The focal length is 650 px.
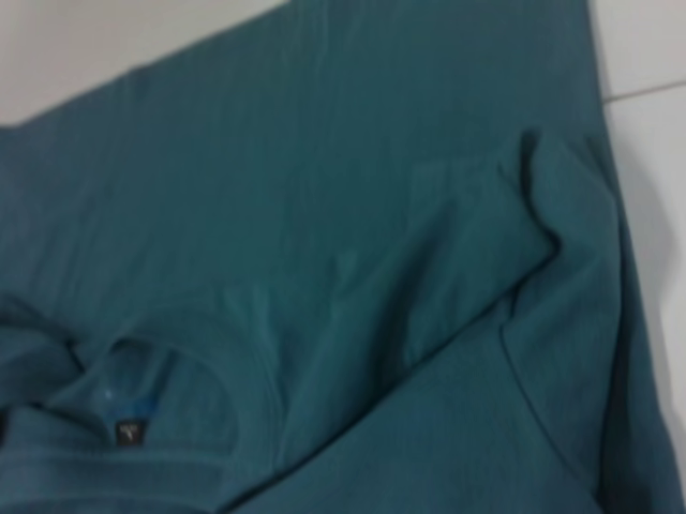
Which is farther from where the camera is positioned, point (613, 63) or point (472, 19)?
point (472, 19)

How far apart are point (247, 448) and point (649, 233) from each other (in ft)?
0.658

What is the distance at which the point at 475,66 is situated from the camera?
0.358 m

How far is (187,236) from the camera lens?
1.346 ft

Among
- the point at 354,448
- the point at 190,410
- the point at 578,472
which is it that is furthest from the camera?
the point at 190,410

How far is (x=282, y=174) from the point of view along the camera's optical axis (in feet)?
1.296

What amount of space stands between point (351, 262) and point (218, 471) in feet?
0.392

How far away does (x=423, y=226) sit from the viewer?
32.0 centimetres

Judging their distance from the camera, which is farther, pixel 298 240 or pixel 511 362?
pixel 298 240

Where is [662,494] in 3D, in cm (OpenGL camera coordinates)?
(10.6, -7.9, -22.1)

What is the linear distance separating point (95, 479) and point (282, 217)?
0.169 m

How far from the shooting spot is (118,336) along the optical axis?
0.391 metres

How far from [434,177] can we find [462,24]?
0.108 metres

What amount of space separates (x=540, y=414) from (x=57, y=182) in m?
0.428

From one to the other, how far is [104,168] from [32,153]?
0.111m

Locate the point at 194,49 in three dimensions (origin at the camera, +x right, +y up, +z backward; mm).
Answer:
(-124, 168, -522)

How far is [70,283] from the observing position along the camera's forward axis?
447 millimetres

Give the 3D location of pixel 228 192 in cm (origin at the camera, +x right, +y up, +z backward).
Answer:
(-7.6, 4.3, -41.2)

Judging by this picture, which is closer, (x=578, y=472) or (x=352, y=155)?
(x=578, y=472)

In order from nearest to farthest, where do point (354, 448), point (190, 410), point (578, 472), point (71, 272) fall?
1. point (578, 472)
2. point (354, 448)
3. point (190, 410)
4. point (71, 272)

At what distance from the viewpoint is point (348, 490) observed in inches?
10.52

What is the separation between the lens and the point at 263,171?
15.94 inches

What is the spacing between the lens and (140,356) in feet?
1.225
